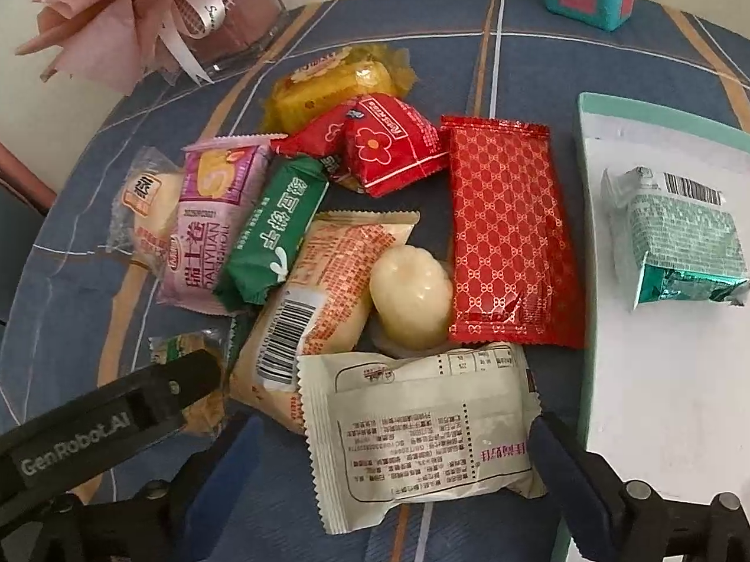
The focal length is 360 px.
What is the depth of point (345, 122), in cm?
15.3
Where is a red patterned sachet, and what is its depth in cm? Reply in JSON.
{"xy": [511, 239], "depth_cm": 14.6}
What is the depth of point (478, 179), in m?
0.157
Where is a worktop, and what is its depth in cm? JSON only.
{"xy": [552, 58], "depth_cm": 19.5}
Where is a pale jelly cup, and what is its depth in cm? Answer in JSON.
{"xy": [411, 298], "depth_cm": 12.8}
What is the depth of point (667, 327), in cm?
12.4
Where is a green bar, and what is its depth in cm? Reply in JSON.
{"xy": [275, 233], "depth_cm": 14.4}
